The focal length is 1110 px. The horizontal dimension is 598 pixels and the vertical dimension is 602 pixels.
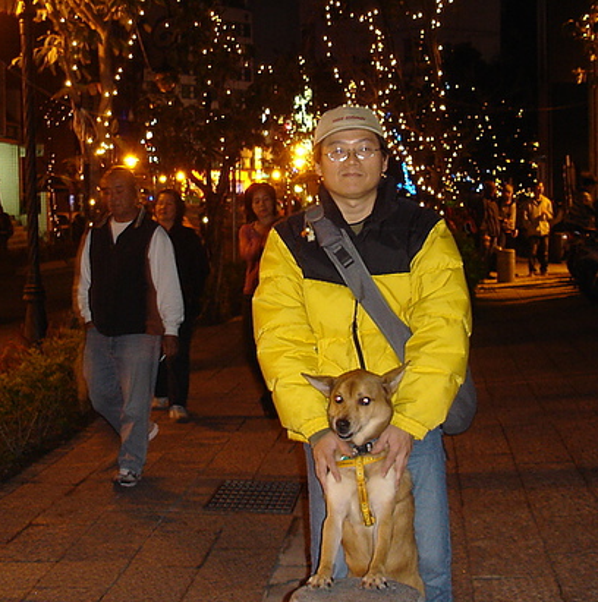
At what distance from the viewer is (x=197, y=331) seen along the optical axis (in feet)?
52.2

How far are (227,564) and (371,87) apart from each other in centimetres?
2281

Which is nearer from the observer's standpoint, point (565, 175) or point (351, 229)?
point (351, 229)

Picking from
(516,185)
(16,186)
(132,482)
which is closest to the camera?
(132,482)

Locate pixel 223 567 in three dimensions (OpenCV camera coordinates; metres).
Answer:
(-0.38, 1.34, 5.64)

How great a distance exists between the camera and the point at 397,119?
1011 inches

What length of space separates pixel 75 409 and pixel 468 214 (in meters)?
20.0

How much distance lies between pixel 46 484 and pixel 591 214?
14752 mm

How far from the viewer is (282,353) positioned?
3.59m

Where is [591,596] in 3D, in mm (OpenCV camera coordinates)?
(1320, 1336, 5088)

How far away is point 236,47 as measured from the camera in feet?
64.0

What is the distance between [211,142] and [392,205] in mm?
14734

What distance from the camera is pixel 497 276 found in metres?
24.4

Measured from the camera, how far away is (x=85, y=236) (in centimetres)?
814

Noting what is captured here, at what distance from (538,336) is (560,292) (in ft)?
22.6

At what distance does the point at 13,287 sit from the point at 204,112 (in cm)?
965

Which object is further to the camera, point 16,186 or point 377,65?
point 16,186

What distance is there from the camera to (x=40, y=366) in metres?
8.70

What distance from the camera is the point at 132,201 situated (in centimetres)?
726

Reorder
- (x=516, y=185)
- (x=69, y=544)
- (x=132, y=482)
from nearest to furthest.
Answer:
(x=69, y=544) → (x=132, y=482) → (x=516, y=185)

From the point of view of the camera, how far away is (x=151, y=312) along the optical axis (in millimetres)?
7142

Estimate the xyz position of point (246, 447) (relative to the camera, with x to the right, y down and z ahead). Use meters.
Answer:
(-0.39, 1.09, 8.33)
